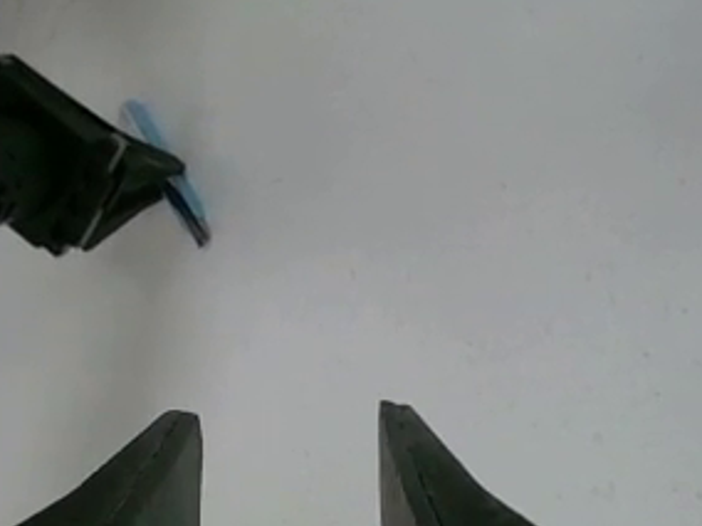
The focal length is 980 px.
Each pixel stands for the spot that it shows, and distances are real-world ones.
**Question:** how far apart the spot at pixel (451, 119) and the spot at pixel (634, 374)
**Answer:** Best guess: 0.146 m.

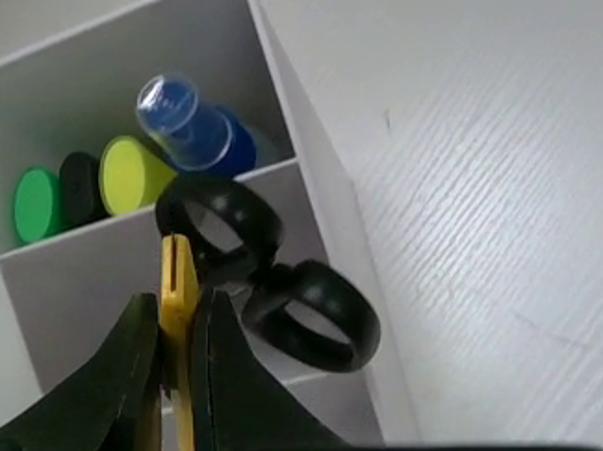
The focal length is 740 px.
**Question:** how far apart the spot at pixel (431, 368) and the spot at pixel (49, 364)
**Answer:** Best guess: 0.139 m.

